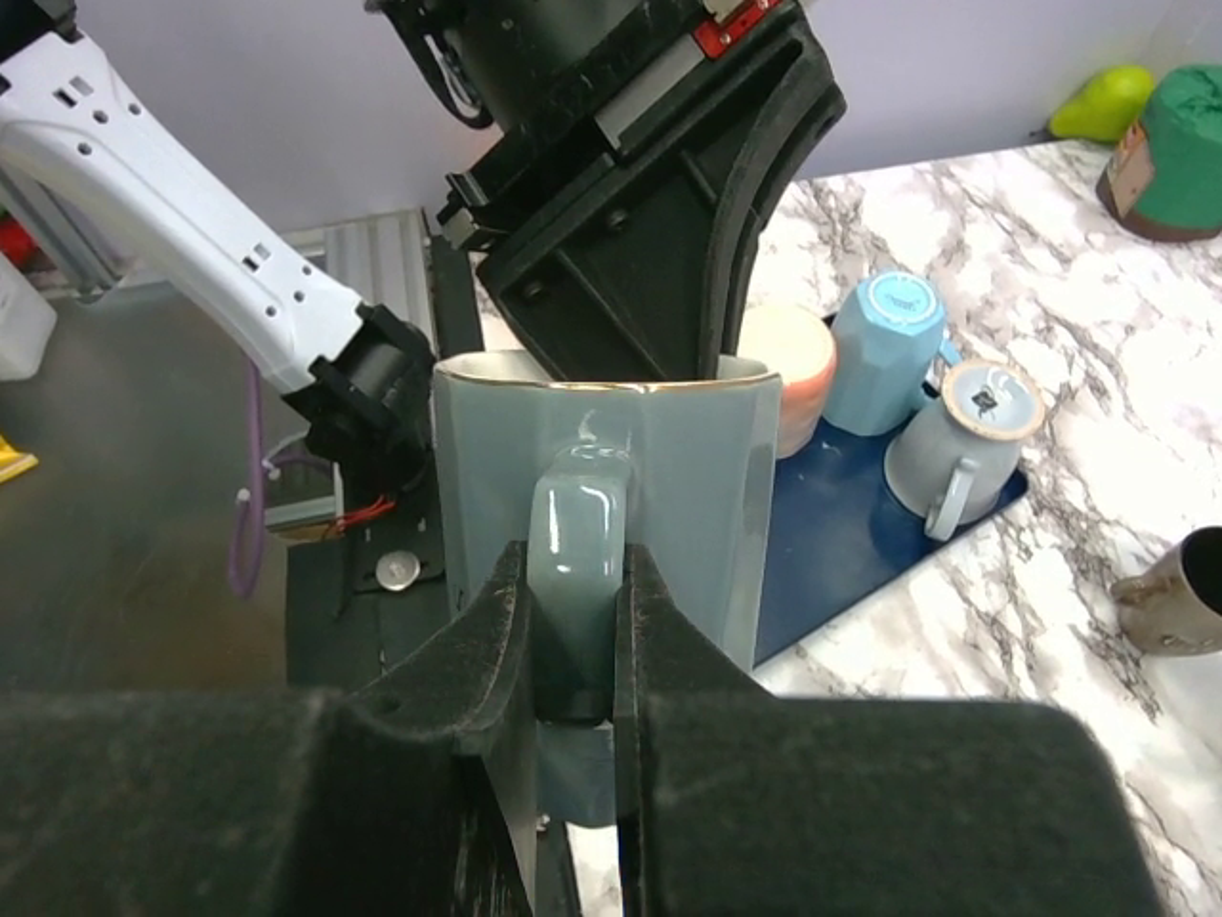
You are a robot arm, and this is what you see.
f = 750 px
Teleop here, how wide is the light blue mug at pixel (x=888, y=329) so I can set the jaws, in inches?
Answer:
3.3 inches
For this image, determine the depth of the tray. Answer in inches.
Answer:
21.4 inches
how long the light blue mug at pixel (x=888, y=329) in real life
Answer in inches.
Answer:
4.9 inches
Estimate depth: the light blue mug at pixel (x=888, y=329). Answer in inches.
Answer:
19.9 inches
